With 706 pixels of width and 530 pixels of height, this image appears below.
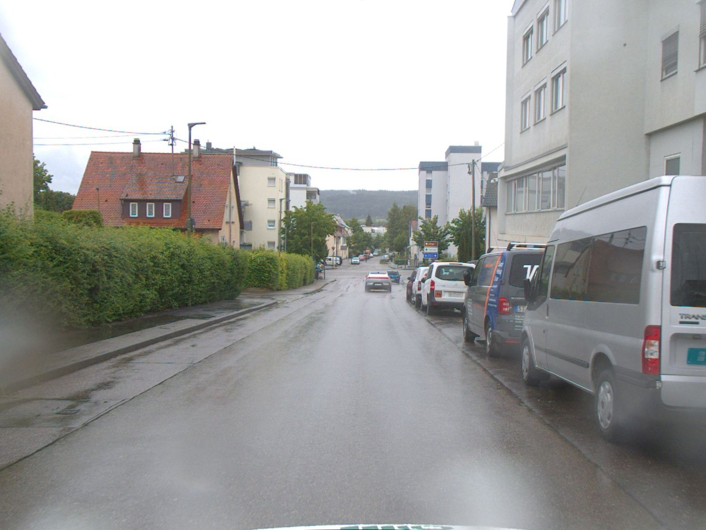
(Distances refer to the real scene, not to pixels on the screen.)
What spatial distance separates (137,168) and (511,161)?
27.3 m

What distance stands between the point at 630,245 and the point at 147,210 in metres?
46.6

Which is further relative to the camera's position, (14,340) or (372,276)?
(372,276)

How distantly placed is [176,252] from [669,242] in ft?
58.3

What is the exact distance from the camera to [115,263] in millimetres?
16671

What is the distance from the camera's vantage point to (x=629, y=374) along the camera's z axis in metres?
6.04

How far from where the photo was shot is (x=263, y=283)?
47.1 meters

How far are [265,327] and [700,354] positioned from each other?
14968 millimetres

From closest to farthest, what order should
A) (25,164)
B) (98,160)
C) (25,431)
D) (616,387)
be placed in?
(616,387), (25,431), (25,164), (98,160)

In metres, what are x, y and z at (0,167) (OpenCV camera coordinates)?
(-9.91, -2.62, 20.10)

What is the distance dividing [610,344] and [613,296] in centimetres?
71

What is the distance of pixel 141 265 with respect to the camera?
60.8ft

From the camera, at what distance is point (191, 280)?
23926 mm

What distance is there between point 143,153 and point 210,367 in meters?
45.1

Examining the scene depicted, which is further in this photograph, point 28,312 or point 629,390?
point 28,312

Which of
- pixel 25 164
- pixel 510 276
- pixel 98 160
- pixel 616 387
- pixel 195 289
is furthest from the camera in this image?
pixel 98 160

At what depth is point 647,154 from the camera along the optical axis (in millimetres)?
26911

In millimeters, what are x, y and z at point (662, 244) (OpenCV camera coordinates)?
(2366, -146, 5432)

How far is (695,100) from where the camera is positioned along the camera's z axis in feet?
73.8

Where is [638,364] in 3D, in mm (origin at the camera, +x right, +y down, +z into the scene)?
(2356, 783, 5865)

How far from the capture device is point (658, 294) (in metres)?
5.72

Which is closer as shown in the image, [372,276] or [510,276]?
[510,276]

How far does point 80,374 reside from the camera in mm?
10460
